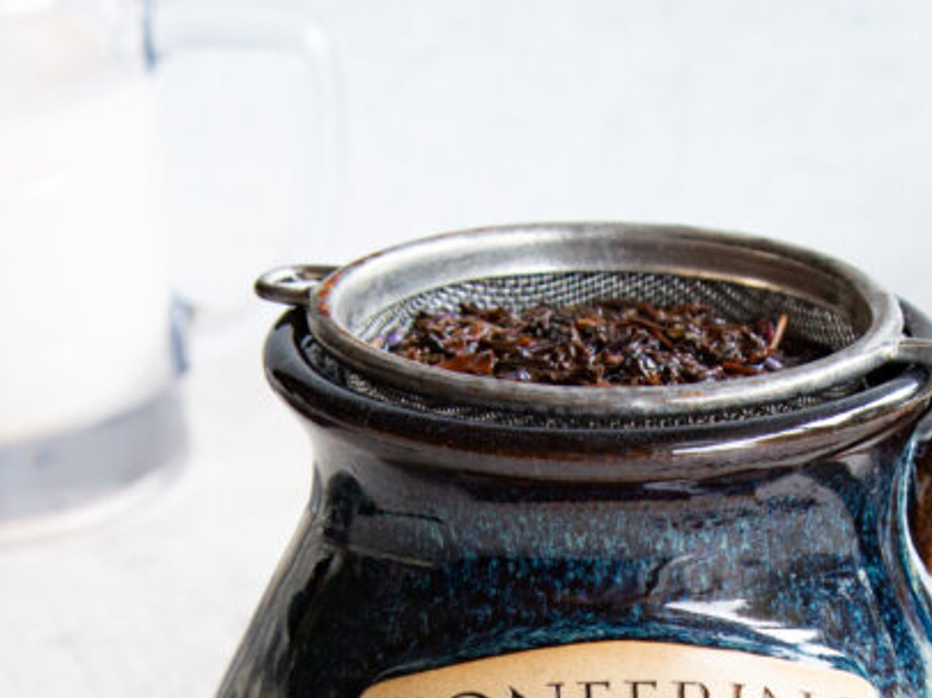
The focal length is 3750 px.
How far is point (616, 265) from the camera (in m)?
0.457
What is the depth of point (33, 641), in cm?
61.8
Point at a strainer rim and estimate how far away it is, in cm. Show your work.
Position in the image: (600, 256)
Edge pixels: (262, 288), (901, 320)
Size in the image = sqrt((901 - 262)^2 + (320 - 288)^2) = 640 px
True size ≈ 7.5 cm
Depth = focal length * true size / size in the image = 3750 * 7.5 / 640 = 43.9 cm
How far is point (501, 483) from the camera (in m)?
0.411
